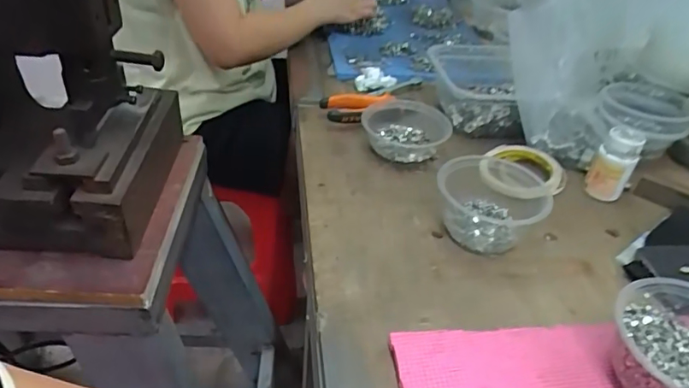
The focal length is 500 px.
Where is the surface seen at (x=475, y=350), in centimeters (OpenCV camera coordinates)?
(10.8, 13.0, 41.5)

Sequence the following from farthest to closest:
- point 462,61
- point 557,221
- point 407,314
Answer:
point 462,61
point 557,221
point 407,314

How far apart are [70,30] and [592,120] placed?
2.068 feet

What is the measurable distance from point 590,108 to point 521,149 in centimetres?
11.6

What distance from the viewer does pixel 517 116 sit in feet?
2.214

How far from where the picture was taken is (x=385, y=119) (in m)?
0.687

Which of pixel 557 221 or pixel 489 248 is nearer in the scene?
pixel 489 248

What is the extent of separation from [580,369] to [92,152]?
49.4cm

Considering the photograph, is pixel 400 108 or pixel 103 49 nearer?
pixel 103 49

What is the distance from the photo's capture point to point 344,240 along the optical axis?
0.520 m

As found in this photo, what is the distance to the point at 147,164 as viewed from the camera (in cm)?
60.3

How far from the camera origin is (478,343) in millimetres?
421

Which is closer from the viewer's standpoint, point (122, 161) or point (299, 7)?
point (122, 161)

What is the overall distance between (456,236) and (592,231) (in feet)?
0.561

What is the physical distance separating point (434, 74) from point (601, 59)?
239 millimetres

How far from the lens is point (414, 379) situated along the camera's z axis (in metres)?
0.389

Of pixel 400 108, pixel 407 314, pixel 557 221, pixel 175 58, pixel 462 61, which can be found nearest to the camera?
pixel 407 314

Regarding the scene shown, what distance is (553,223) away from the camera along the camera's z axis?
574 mm

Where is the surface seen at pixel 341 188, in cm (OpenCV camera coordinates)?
(-0.4, -0.7, 59.1)

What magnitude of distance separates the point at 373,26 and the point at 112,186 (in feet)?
2.126

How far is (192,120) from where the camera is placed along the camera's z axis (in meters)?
0.895

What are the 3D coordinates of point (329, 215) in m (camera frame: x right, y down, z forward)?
(-0.016, 0.024, 0.552)

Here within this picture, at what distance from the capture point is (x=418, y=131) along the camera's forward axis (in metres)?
0.668
